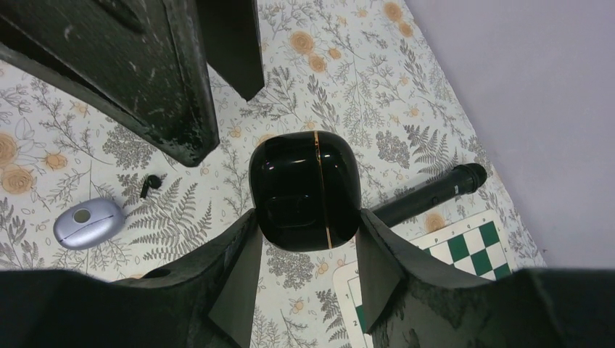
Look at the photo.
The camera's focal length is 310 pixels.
- nearer item, pixel column 471, row 212 vs the black case @ column 304, row 181: black case @ column 304, row 181
- pixel column 577, row 160 vs pixel column 154, row 259 nearer: pixel column 154, row 259
- pixel column 35, row 131 depth (from camera) (inches): 13.8
- distance from camera to pixel column 513, row 112 (inches): 20.0
- camera-to-pixel column 281, row 316 distance (inches): 15.7
- distance from camera to pixel column 47, row 140 (inches): 13.9
- dist pixel column 513, row 112 to pixel column 35, row 131 (inches): 26.2
- pixel column 281, row 316 / the black case @ column 304, row 181 distance (inches): 13.0
